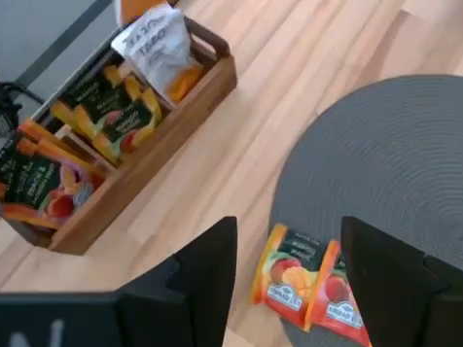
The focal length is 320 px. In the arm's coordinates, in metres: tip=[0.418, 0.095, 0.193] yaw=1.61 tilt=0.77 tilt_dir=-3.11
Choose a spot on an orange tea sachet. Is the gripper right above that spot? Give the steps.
Orange tea sachet: at (289, 266)
Where the gripper would land: (273, 284)
Error right in the image ≈ 0.015 m
Error up in the image ≈ 0.015 m
Image right, in the arm's axes = (cos(yaw), sin(yaw)) = (cos(1.61), sin(1.61)) = (-0.039, 0.999)
Image up, in the arm's axes = (-sin(yaw), cos(yaw)) = (-0.999, -0.039)
Move = error right × image right + error up × image up = 0.015 × (-0.039, 0.999) + 0.015 × (-0.999, -0.039) = (-0.016, 0.014) m
Goal = tip + move = (0.418, 0.095) + (-0.016, 0.014) = (0.402, 0.109) m
Distance to move = √((-0.016)² + 0.014²) = 0.021 m
Lined up (within 0.02 m)? 0.021 ≥ 0.02, so no
